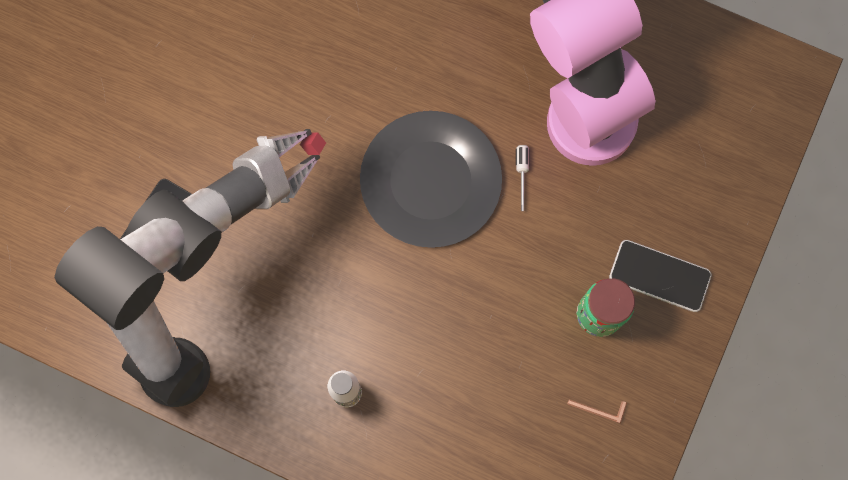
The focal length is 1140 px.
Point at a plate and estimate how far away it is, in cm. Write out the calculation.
Pixel: (430, 179)
Edge pixels: (360, 179), (501, 179)
Size in the image = 501 - 360 = 141 px
Actual size ~ 22.1 cm
Distance from the camera = focal length * actual size / size in the image = 1140 * 22.1 / 141 = 178.7 cm
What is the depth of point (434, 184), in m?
1.798
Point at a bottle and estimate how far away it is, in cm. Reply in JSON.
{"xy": [344, 388], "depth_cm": 159.7}
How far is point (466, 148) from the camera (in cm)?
180.7
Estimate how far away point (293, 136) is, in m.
1.529
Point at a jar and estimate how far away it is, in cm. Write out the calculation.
Pixel: (606, 307)
Edge pixels: (588, 290), (622, 324)
Size in the image = sqrt((622 - 588)**2 + (324 - 290)**2) = 48 px
Actual size ~ 6.8 cm
Distance from the camera = focal length * actual size / size in the image = 1140 * 6.8 / 48 = 161.5 cm
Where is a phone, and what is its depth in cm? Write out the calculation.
Pixel: (661, 275)
Edge pixels: (615, 259), (705, 292)
Size in the image = sqrt((705 - 615)**2 + (292 - 259)**2) = 96 px
Actual size ~ 14.7 cm
Distance from the camera = focal length * actual size / size in the image = 1140 * 14.7 / 96 = 174.6 cm
